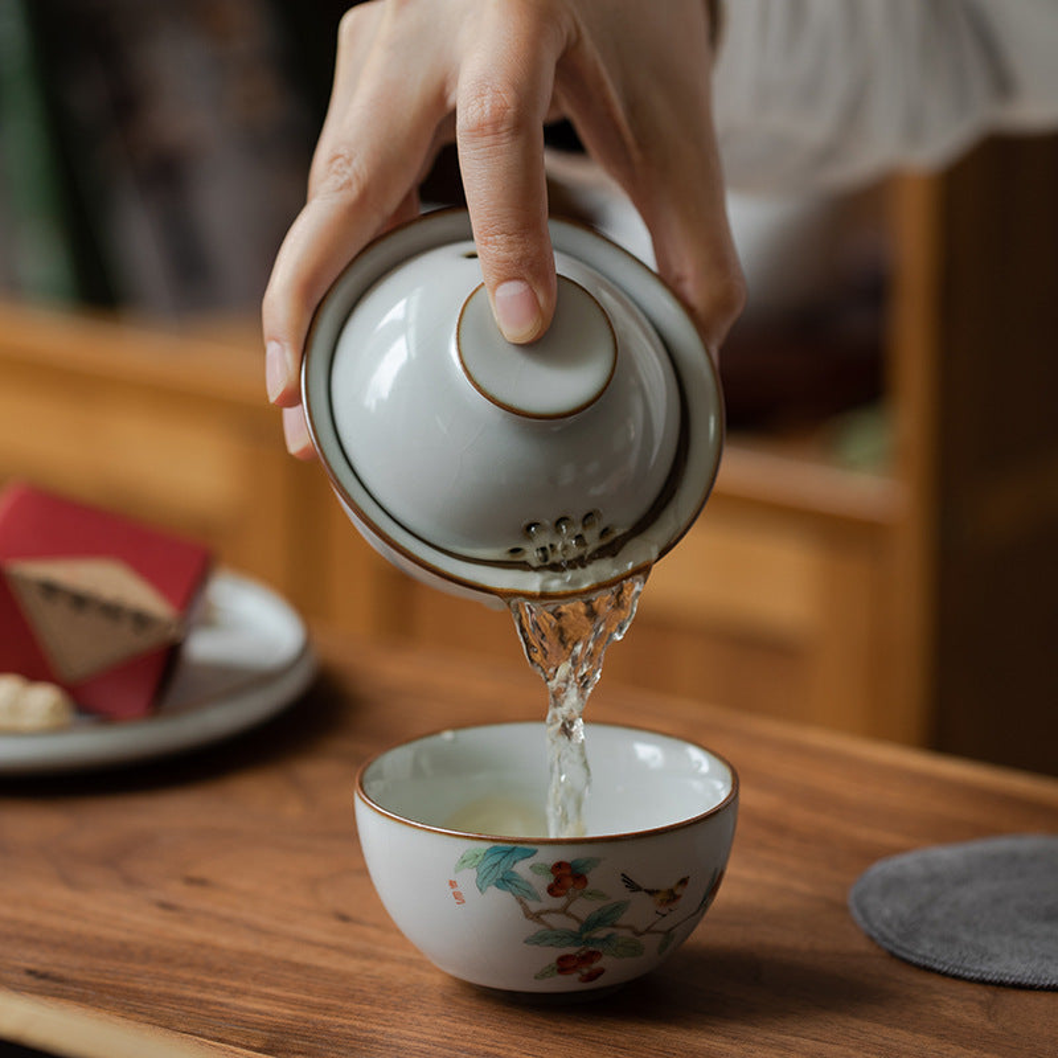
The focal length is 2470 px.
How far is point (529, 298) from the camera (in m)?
0.49
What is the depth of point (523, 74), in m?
0.52
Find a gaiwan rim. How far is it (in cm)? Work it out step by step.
Location: (623, 279)
Edge pixels: (306, 355), (718, 458)
Apparent size = √((718 − 306)² + (458 − 355)²) = 425 px
Physical size ≈ 8.8 cm
Depth = focal length × physical size ÷ apparent size = 2470 × 8.8 ÷ 425 = 51.1 cm
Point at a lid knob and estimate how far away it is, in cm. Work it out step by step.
Location: (541, 360)
Edge pixels: (459, 356), (616, 356)
Apparent size = 616 − 459 = 157 px
Physical size ≈ 3.1 cm
Depth = focal length × physical size ÷ apparent size = 2470 × 3.1 ÷ 157 = 48.8 cm
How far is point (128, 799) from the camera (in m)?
0.61
